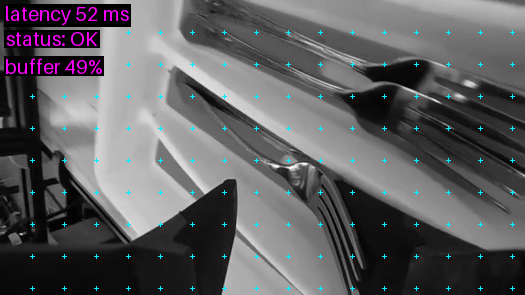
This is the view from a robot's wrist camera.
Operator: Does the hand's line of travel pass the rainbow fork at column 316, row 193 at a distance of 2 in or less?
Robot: Yep
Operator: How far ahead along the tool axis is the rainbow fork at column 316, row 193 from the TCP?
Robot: Approximately 0.8 in
